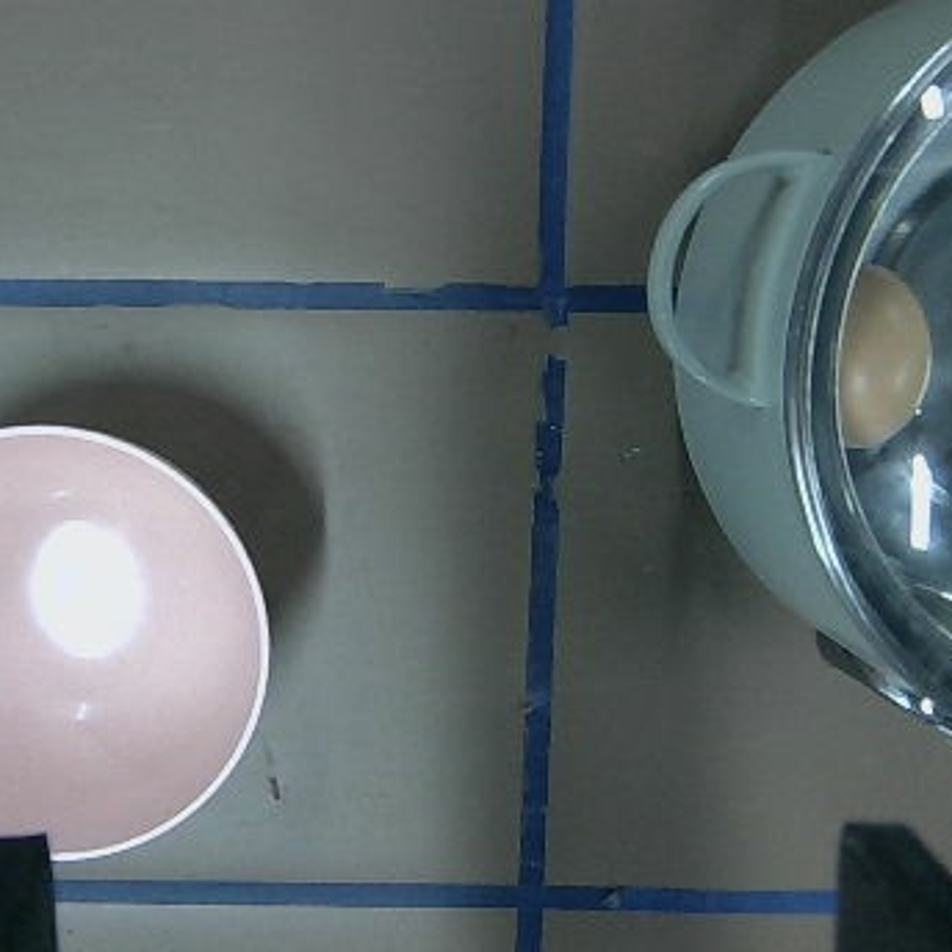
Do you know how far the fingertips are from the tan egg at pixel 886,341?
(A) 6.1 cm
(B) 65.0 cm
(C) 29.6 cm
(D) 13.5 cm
C
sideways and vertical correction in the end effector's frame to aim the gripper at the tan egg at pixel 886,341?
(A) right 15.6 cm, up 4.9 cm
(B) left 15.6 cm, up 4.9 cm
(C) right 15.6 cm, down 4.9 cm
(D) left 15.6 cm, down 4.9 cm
A
